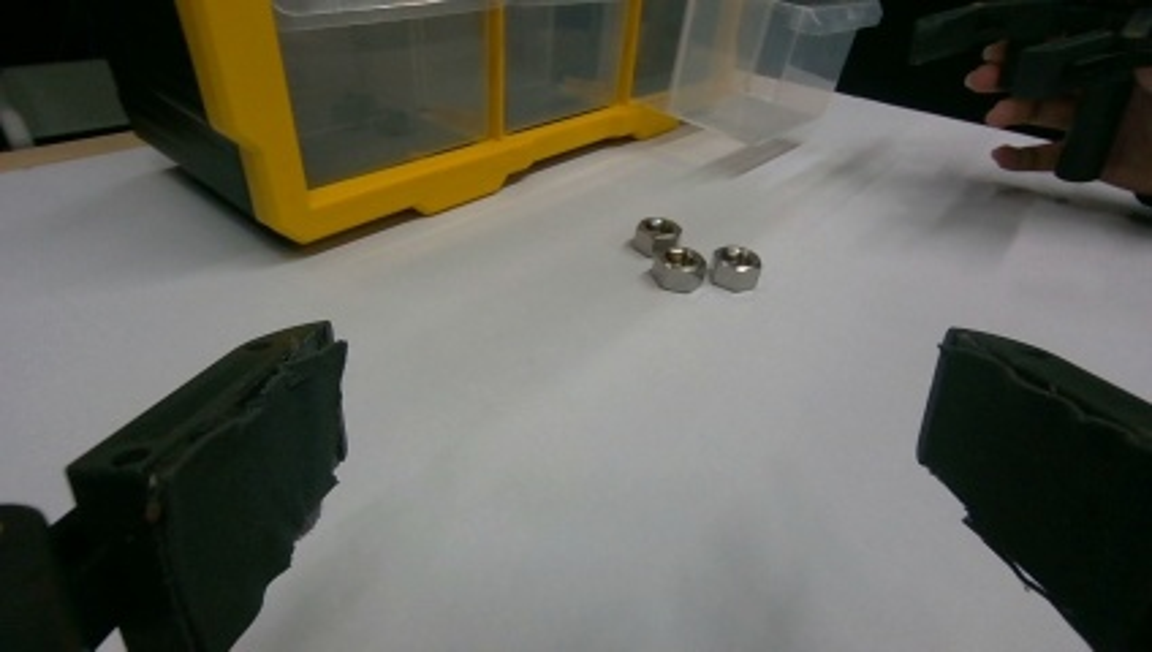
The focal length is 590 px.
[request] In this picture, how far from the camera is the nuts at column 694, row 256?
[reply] Around 26.8 cm
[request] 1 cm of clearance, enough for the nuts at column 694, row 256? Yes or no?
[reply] No
